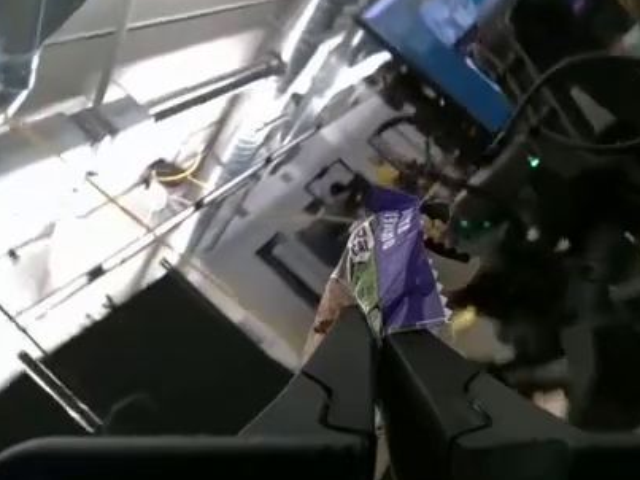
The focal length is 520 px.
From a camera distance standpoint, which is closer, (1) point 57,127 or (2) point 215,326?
(2) point 215,326

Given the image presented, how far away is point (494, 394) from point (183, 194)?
17.164 ft

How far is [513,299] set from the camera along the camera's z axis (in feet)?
1.00

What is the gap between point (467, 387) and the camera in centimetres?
6.9

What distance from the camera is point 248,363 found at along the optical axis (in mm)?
2576

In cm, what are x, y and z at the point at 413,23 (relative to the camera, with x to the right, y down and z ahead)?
(21.2, -49.1, 115.3)

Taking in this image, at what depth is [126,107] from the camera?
3.71 metres

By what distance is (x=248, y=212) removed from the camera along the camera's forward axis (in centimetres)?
547.4

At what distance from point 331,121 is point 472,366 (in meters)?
6.03

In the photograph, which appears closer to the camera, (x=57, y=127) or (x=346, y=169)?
(x=57, y=127)

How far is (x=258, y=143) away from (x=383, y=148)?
4.843 ft

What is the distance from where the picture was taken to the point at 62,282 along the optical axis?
150.82 inches

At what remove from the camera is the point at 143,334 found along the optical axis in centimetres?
233.1

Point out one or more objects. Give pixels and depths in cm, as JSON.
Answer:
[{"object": "bar", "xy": [394, 259], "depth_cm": 10.2}]

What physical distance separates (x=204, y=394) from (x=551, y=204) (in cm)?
222.2

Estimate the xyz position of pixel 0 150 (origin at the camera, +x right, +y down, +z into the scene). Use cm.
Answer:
(-193.1, -54.3, 307.1)

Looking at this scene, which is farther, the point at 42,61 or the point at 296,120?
the point at 296,120

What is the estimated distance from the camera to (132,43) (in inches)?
137.59
